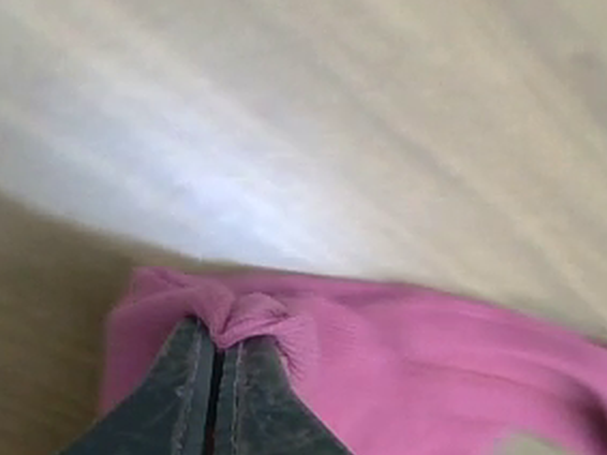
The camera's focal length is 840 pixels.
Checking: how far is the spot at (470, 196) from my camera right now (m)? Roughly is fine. 0.31
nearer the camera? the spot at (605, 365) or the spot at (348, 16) spot at (348, 16)
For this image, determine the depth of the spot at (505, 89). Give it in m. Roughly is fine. 0.31
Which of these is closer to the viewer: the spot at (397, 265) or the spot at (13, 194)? spot at (13, 194)
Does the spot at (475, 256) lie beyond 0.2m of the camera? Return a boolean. True
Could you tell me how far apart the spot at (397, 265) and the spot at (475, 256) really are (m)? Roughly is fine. 0.04
